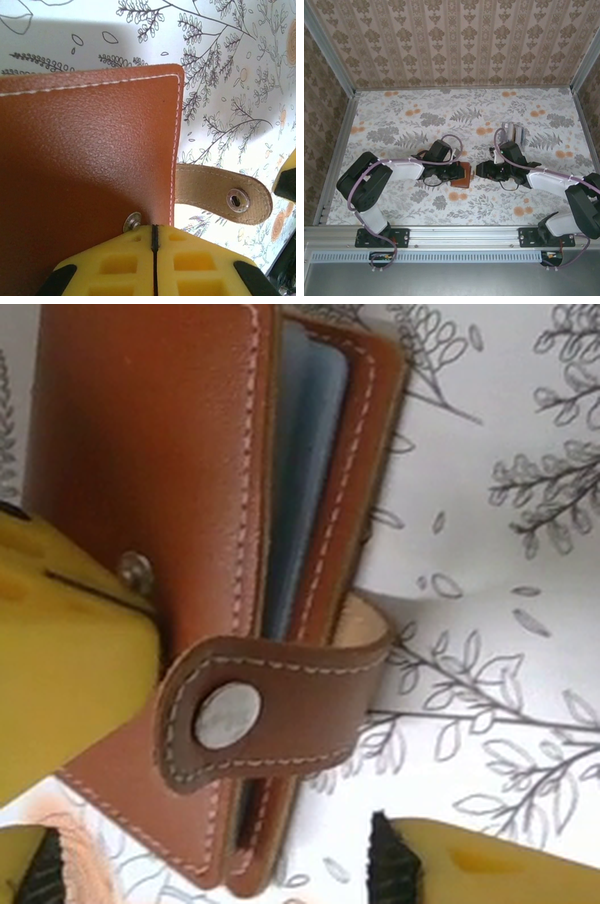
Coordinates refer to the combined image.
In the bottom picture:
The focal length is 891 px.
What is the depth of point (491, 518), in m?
0.128
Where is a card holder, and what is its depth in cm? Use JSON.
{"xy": [155, 502], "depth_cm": 15.0}
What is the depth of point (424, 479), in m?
0.136
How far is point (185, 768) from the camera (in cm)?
12.2
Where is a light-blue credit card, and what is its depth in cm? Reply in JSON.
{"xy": [308, 468], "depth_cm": 13.8}
